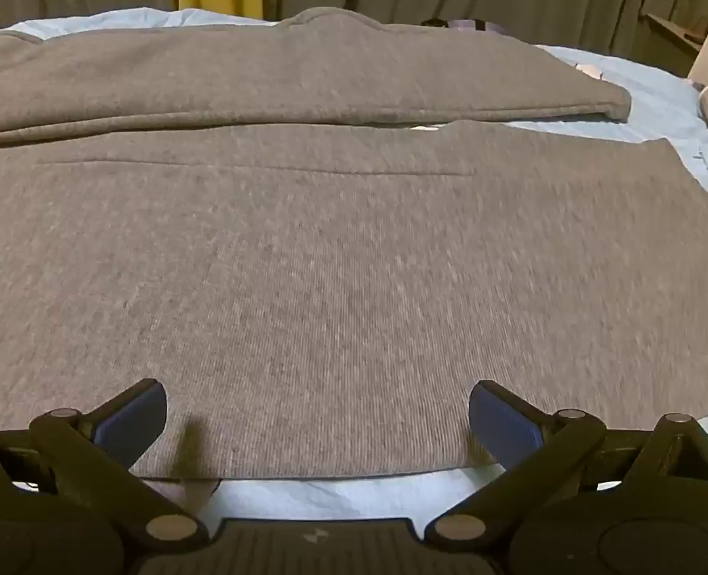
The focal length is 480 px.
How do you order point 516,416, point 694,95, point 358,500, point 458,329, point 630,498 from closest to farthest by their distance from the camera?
point 630,498 < point 516,416 < point 358,500 < point 458,329 < point 694,95

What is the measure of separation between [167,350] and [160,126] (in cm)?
16.7

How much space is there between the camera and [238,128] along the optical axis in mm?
284

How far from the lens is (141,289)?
195 millimetres

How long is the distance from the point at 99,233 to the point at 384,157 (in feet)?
0.541

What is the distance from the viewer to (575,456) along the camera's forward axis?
7.5 centimetres

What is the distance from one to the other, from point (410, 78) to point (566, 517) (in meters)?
0.344

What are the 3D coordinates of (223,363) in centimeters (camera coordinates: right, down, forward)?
(-5.0, 2.9, 18.0)

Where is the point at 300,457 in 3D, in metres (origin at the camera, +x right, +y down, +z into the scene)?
(-0.017, 0.058, 0.158)

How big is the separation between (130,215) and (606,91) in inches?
15.87

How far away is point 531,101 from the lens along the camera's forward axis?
0.348 meters

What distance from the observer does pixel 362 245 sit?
23.1 centimetres

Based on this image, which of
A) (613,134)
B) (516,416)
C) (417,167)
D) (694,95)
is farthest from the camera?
(694,95)

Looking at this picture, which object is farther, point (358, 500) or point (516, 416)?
point (358, 500)

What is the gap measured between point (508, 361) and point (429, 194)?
10.7 cm

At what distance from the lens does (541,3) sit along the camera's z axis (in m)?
1.108

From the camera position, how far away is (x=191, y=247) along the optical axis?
214 millimetres

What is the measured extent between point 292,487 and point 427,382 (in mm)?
67

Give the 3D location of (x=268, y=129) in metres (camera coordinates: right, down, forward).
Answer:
(-0.052, -0.097, 0.286)

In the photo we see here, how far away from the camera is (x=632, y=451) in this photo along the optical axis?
0.260 feet

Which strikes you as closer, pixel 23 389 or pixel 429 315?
pixel 23 389

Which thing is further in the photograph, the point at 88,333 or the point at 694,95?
the point at 694,95

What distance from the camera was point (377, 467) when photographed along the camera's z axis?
159mm
